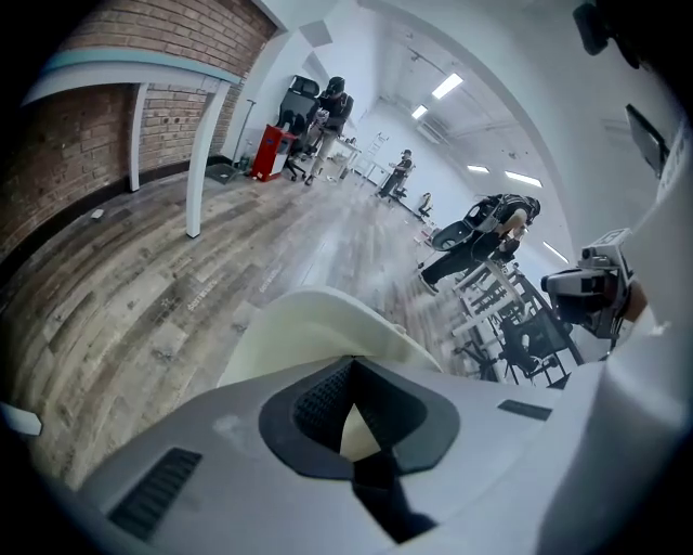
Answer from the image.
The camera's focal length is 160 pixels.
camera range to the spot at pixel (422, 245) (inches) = 135.2
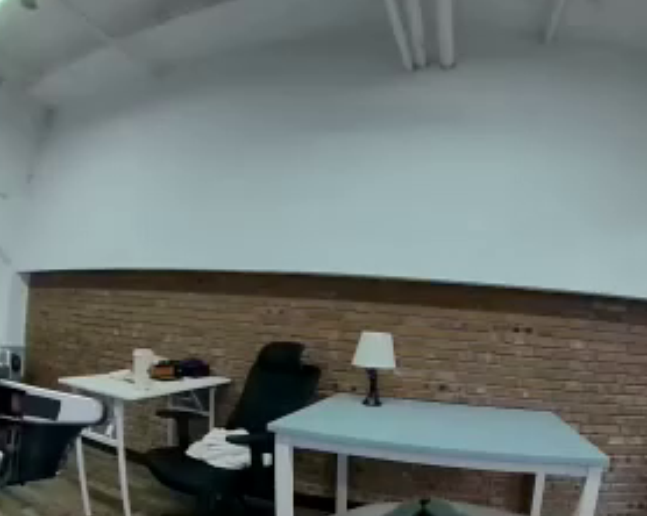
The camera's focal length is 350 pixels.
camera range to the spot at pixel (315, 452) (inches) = 74.0
